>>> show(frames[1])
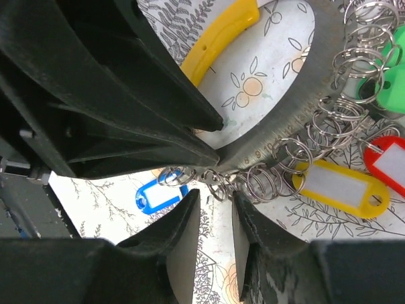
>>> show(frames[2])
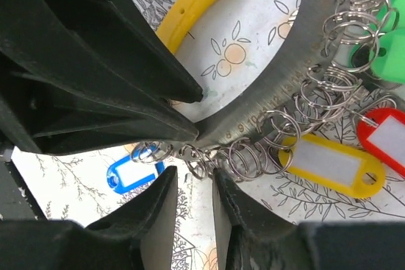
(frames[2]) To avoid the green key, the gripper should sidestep left.
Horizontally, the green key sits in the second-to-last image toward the right.
